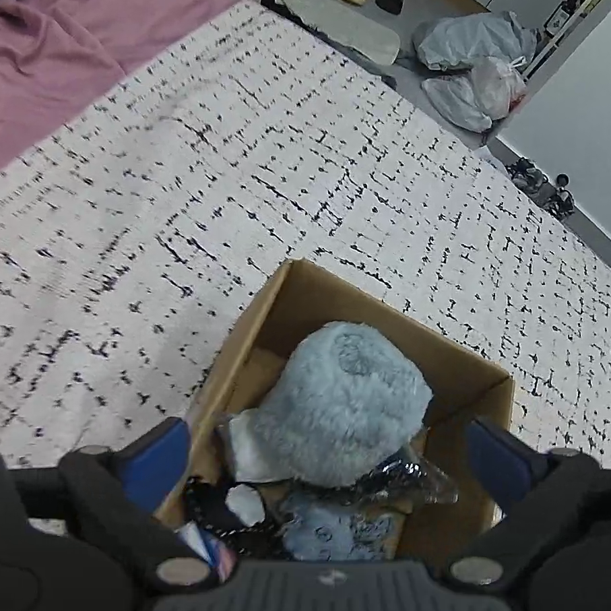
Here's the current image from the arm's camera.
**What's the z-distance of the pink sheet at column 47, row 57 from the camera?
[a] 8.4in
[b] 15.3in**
[b]

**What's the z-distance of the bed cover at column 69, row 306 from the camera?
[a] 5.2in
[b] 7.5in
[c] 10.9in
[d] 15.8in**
[c]

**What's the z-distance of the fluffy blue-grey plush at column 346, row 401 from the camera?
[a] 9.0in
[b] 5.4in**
[a]

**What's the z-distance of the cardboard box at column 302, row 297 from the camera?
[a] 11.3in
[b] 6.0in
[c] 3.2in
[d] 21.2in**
[a]

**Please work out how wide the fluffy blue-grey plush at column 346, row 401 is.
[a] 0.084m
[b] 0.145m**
[a]

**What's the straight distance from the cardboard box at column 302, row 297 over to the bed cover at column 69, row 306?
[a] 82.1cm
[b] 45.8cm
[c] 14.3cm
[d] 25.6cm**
[c]

